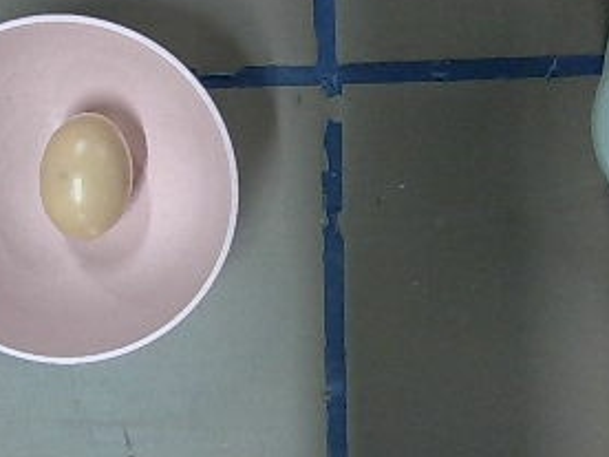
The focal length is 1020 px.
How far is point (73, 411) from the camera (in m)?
0.511
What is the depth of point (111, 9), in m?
0.484
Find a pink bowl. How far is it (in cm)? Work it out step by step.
Location: (43, 294)
Edges: (61, 16), (61, 360)
Size in pixels = 360 - 16 = 344 px
True size ≈ 14.5 cm
Distance = focal length · true size / size in pixels = 1020 · 14.5 / 344 = 43.0 cm
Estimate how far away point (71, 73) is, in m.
0.476
